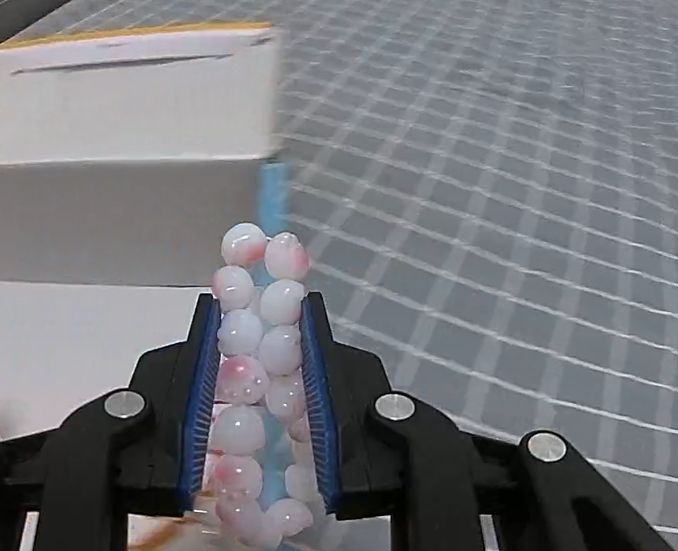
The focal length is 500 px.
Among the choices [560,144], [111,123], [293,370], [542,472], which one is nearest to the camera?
[542,472]

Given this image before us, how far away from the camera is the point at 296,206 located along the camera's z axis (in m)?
0.418

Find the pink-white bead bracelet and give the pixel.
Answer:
[262,382]

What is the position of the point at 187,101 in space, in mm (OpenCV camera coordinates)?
(-151, -173, 464)

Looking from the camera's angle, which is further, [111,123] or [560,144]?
[560,144]

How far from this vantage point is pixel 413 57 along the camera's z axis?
60.9 cm

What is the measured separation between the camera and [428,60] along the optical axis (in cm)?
60.6

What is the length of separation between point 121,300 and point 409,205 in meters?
0.249

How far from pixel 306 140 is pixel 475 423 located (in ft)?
1.030

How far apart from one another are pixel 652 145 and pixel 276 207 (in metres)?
0.520

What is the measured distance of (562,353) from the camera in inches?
13.42

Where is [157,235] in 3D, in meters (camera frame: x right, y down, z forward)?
(-0.118, -0.024, 0.311)

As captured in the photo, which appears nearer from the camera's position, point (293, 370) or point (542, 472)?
point (542, 472)

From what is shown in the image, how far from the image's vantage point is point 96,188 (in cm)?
27.5

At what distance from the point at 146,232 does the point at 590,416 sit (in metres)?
0.326

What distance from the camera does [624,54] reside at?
2.161ft

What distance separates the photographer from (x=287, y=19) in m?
0.661

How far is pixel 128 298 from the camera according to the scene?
1.136ft
